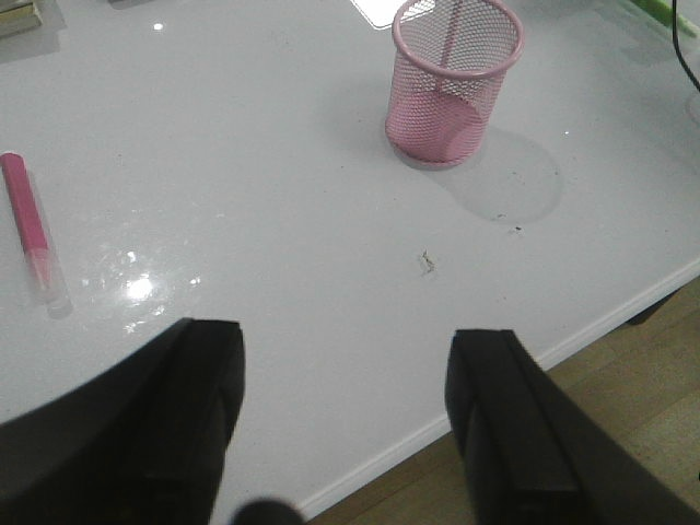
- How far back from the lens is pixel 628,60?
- Roughly 50.4 cm.
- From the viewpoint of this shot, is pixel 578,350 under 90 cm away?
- Yes.
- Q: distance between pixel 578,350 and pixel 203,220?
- Around 28.0 cm, point to point.
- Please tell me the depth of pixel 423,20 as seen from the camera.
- Depth: 40.1 cm.
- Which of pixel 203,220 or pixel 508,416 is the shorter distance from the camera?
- Pretty sure it's pixel 508,416.
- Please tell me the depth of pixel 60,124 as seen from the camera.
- About 45.1 cm from the camera.
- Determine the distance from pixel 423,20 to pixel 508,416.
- About 37.0 cm.
